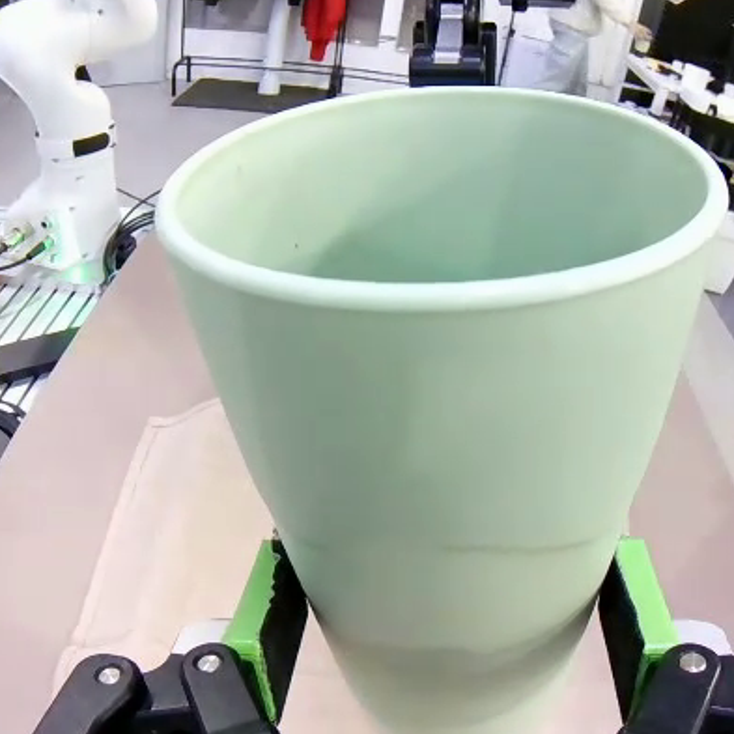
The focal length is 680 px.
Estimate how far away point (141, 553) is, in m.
0.40
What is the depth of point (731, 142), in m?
2.79
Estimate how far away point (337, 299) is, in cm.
6.0
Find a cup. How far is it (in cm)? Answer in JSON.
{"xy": [445, 359], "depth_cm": 6.3}
